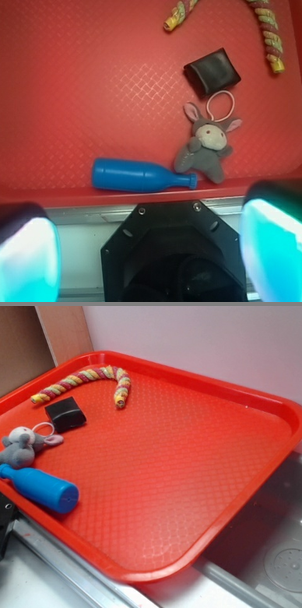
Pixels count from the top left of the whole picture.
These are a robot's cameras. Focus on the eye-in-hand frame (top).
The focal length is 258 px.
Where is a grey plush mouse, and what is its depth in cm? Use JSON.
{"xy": [206, 146], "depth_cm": 26.5}
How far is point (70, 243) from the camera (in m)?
0.285
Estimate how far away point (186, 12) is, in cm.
30.0
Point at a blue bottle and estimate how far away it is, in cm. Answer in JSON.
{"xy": [135, 176], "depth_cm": 26.9}
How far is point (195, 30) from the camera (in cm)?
30.6
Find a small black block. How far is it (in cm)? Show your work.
Position in the image: (211, 71)
Edges: (192, 83), (232, 64)
Size in pixels = sqrt((232 - 192)**2 + (83 - 64)**2) = 44 px
Real size ~ 4.9 cm
Distance = focal length * real size / size in pixels = 258 * 4.9 / 44 = 28.7 cm
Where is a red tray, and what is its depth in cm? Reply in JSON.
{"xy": [69, 63], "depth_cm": 30.1}
